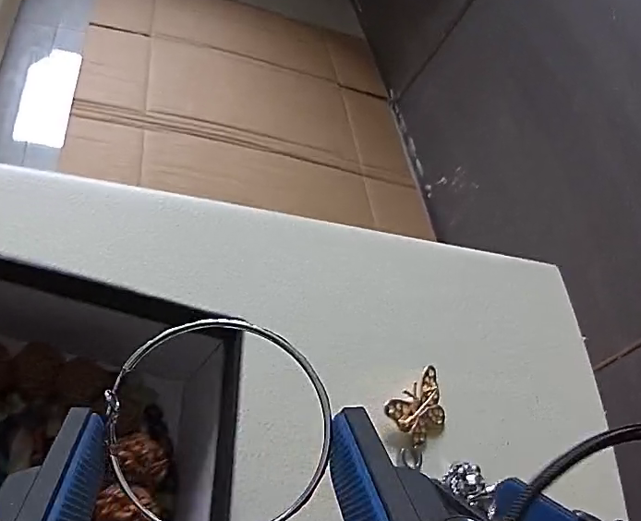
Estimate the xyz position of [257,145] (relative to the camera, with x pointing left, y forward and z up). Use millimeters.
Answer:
(108, 984, 202)

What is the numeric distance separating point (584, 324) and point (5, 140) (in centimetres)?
88.2

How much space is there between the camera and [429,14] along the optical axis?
45.37 inches

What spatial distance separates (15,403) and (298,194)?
81.5cm

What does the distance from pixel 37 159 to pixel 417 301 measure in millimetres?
663

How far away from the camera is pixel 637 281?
0.675 m

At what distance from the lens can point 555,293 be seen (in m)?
0.379

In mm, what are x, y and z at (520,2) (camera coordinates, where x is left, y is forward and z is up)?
(-378, 910, 457)

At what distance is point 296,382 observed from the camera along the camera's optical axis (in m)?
0.249

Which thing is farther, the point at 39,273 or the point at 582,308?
the point at 582,308

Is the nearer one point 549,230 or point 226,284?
point 226,284

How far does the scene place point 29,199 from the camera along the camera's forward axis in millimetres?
229

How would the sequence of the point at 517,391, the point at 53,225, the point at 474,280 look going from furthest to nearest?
the point at 474,280 → the point at 517,391 → the point at 53,225

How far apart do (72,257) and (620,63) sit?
799mm

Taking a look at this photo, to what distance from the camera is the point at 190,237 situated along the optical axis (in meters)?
0.262

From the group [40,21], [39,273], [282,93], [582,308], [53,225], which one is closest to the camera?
[39,273]

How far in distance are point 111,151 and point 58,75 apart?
7.67 inches

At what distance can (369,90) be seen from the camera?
1.256 m

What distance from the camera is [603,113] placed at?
29.49 inches

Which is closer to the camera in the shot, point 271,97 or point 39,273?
point 39,273

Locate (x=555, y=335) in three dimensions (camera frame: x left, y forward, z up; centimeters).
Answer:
(-15.8, 35.5, -4.8)

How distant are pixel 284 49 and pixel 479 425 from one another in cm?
107.0

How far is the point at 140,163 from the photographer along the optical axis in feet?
2.759
